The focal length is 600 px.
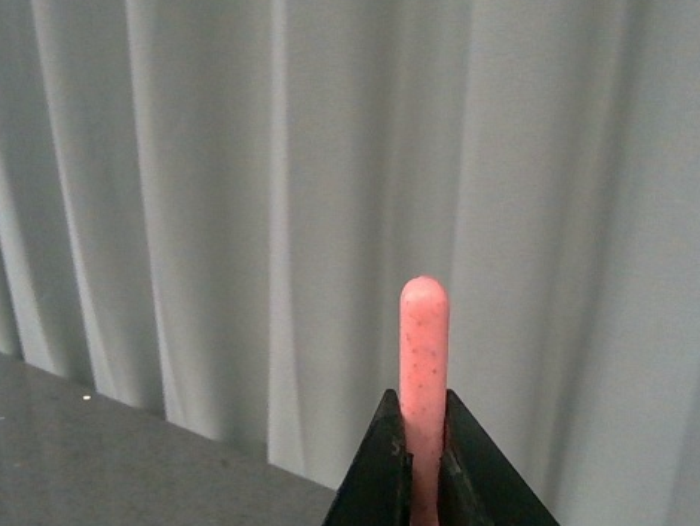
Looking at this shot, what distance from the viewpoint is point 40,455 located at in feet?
2.188

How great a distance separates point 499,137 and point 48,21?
436mm

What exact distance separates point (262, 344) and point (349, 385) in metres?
0.118

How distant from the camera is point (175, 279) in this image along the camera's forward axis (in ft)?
2.010

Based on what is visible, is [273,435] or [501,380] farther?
[273,435]

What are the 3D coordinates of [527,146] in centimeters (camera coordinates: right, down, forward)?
(12.5, -8.1, 41.5)

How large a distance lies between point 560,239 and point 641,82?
12.4cm

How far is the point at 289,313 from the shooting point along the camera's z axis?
0.559m

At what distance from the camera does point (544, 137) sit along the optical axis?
1.357ft

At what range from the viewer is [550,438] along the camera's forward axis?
1.747 feet

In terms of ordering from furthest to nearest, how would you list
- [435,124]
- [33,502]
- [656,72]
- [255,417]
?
[255,417]
[33,502]
[435,124]
[656,72]

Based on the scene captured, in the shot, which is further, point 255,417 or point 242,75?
point 255,417

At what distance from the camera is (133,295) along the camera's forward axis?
691 millimetres

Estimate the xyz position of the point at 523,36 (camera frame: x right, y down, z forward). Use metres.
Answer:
(0.115, -0.151, 0.395)

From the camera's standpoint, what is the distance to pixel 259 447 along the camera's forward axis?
28.01 inches

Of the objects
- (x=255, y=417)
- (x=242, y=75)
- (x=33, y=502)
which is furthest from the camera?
(x=255, y=417)

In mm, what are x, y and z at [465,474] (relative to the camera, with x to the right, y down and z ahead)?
(15, 28, 76)

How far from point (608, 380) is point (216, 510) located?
0.412m

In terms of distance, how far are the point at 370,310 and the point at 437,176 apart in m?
0.148

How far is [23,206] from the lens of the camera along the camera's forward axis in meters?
0.692

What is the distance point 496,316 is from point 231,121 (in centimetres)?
29.5

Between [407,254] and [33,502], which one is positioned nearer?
[407,254]

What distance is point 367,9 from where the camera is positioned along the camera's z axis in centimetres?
44.5
